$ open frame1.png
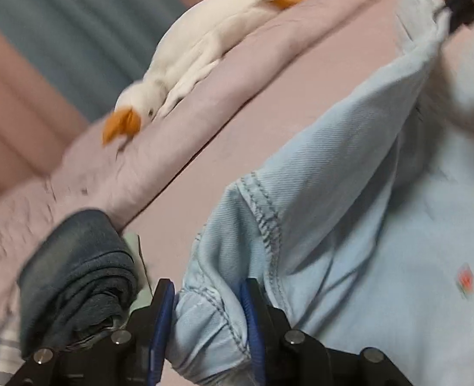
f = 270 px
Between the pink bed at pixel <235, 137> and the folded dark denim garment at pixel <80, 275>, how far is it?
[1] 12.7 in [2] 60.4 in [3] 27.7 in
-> [1]
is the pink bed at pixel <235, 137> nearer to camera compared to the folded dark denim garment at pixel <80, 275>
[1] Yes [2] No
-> [2]
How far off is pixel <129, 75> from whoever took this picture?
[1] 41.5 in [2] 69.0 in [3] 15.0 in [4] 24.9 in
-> [1]
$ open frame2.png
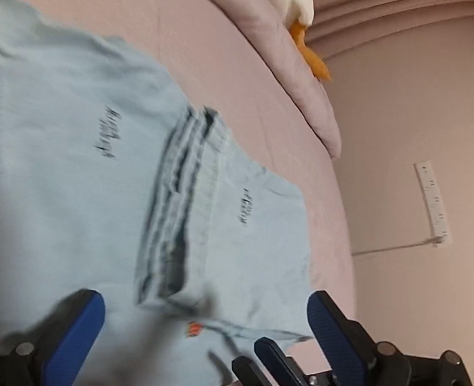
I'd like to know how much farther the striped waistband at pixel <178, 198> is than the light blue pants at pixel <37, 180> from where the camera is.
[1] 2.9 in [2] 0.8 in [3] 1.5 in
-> [1]
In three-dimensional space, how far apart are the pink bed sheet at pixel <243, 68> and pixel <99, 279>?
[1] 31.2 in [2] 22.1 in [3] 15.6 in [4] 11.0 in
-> [3]
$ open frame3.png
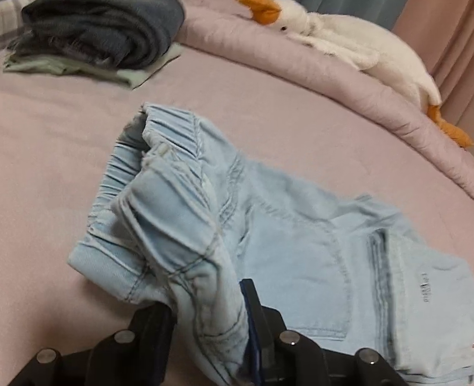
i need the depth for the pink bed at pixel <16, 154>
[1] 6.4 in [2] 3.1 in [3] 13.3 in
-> [1]
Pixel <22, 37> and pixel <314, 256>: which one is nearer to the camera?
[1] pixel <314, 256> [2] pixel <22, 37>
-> [1]
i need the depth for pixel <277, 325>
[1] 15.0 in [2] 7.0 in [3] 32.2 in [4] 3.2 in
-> [4]
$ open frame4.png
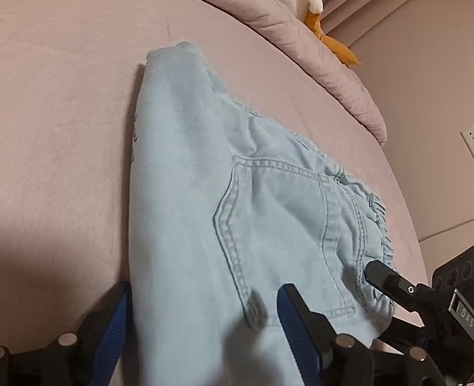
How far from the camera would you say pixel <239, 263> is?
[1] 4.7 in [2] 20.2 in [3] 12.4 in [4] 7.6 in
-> [1]
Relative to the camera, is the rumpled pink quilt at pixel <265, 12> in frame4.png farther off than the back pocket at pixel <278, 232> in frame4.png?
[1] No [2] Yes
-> [2]
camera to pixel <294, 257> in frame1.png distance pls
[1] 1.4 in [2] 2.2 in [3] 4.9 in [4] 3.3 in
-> [3]
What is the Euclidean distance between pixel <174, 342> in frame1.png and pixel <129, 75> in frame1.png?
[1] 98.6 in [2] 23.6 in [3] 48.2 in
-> [3]
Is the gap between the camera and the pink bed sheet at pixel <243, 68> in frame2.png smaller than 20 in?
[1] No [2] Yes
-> [2]
